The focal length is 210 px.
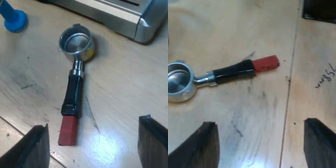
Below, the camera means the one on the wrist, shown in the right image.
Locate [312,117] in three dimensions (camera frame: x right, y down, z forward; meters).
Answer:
(0.101, 0.057, 0.354)

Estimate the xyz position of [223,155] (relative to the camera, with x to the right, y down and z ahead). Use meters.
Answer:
(-0.043, 0.107, 0.315)

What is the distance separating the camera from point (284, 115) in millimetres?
354

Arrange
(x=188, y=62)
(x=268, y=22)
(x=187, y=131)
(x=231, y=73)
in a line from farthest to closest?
(x=268, y=22) > (x=188, y=62) > (x=231, y=73) > (x=187, y=131)

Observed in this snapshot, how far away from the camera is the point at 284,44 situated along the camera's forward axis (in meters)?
0.434

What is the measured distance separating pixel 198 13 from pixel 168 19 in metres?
0.064

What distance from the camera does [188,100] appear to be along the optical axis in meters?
0.358

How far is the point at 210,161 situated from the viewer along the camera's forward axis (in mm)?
103

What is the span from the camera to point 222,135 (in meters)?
0.330

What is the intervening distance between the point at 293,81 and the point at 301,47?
8.5 centimetres

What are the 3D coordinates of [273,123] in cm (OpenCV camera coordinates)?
(3.5, 6.5, 34.6)

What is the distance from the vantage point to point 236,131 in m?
0.336

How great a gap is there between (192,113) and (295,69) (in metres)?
0.203

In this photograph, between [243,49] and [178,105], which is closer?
[178,105]

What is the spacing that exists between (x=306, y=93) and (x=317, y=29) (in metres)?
0.162

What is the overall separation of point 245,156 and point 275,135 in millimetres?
56

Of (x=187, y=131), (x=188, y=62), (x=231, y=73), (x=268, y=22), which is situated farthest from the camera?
(x=268, y=22)

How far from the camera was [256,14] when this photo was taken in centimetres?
47.4

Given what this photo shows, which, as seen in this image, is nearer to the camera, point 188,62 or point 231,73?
point 231,73

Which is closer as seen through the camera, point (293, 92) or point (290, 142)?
point (290, 142)

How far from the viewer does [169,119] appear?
1.112 feet

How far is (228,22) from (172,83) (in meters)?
0.182

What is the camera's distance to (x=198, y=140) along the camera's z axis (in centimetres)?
9.3
